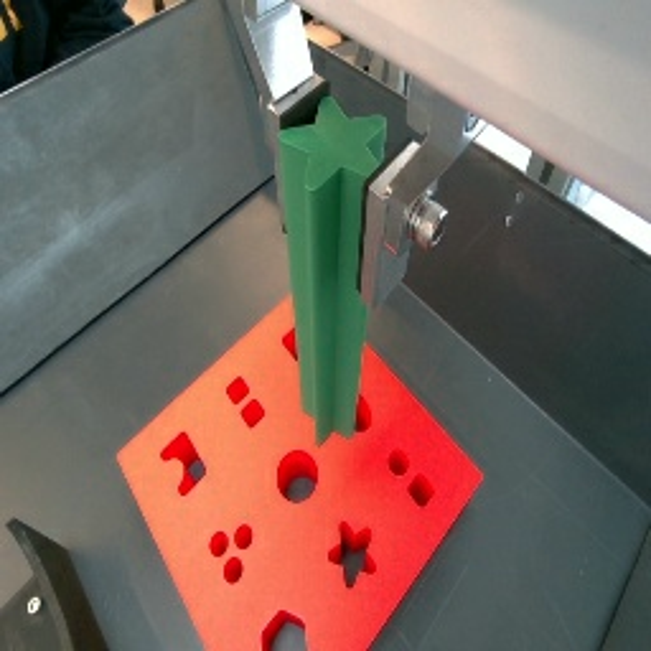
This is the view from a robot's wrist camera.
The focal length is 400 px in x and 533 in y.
> Estimate the distance between the camera and the red block near (255,499). (Unit: inches)
approx. 13.1 inches
> Of the spot at (174,130) and the spot at (484,380), which has the smaller depth?
the spot at (484,380)
> The spot at (100,362) to the red block near (255,499), how far, in inches?
approx. 9.8 inches
> How much distance separates the camera from the spot at (321,115), in inches?
approx. 5.1 inches
> Which is closer to where the photo was taken from, the spot at (408,502) or the spot at (138,225)?
the spot at (408,502)
> Please tell me the depth of the spot at (100,362) as seen from the camera. (Unit: inches)
approx. 18.0 inches
> Estimate depth: the spot at (235,553). (Unit: inches)
approx. 12.3 inches
> Quick check: how far is the spot at (138,225) from the spot at (408,502), in inches?
approx. 16.0 inches
